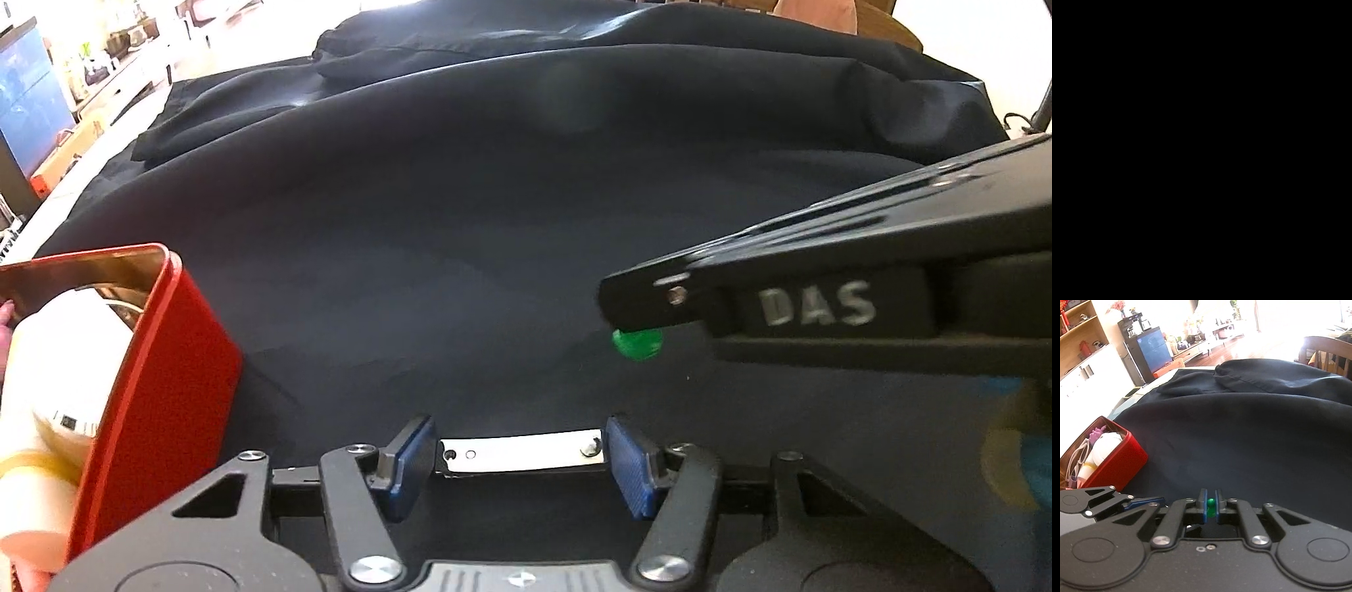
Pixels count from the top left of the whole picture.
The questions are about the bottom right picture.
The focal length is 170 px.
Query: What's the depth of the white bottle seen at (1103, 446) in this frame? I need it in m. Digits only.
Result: 0.24
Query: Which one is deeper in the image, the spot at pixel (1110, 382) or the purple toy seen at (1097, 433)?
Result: spot at pixel (1110, 382)
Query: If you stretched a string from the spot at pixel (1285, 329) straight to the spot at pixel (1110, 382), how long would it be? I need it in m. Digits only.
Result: 2.90
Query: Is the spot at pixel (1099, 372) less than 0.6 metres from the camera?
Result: no
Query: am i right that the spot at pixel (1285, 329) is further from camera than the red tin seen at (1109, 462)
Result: yes
